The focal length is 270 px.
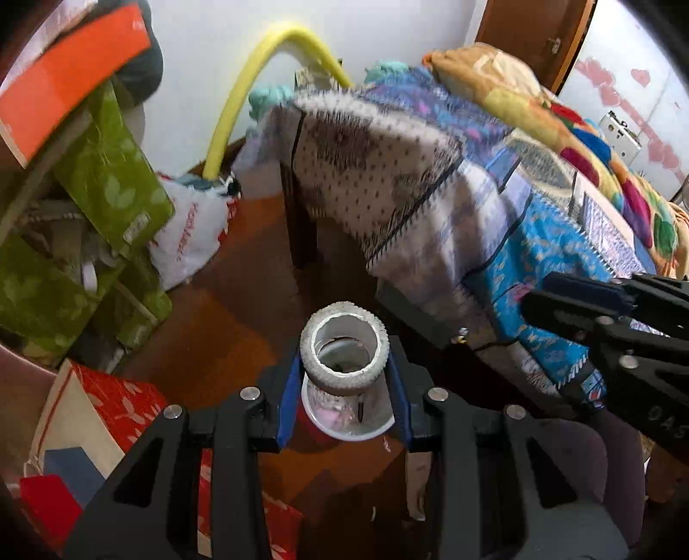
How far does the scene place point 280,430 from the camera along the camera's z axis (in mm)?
68

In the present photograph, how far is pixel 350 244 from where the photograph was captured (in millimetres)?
807

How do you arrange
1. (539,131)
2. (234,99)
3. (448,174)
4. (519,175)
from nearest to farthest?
(448,174), (519,175), (539,131), (234,99)

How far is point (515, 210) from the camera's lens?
0.281m

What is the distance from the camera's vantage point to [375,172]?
31.9cm

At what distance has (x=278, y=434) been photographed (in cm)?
6.5

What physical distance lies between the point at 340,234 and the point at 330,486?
0.717 meters

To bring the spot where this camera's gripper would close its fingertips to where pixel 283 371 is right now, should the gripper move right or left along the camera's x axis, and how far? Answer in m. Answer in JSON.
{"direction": "left", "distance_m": 0.022}

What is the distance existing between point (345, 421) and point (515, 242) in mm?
502

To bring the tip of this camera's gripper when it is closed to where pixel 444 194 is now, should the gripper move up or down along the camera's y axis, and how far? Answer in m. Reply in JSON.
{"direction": "up", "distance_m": 0.130}

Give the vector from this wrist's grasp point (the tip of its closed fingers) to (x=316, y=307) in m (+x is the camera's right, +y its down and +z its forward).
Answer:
(-0.075, 0.044, 0.569)

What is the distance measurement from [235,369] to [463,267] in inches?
22.31

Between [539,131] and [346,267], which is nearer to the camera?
[539,131]

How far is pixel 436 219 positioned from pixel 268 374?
260 millimetres

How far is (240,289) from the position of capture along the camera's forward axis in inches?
27.53

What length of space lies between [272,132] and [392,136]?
19.5 centimetres

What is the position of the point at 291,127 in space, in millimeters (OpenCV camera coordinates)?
(-78, -220, 337)

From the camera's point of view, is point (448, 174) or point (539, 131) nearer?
point (448, 174)

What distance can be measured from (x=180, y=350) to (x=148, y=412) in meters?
0.239

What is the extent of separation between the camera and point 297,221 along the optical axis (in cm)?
55.4

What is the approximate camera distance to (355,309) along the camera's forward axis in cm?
11.3

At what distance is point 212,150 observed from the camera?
79.4 centimetres

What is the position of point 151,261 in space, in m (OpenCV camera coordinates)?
(-0.544, -0.047, 0.598)

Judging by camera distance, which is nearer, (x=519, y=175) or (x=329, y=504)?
(x=519, y=175)

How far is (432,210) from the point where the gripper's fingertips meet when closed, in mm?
214

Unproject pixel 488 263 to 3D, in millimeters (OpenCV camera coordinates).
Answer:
(173, -18, 285)

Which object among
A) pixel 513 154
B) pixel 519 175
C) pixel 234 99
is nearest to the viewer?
pixel 519 175
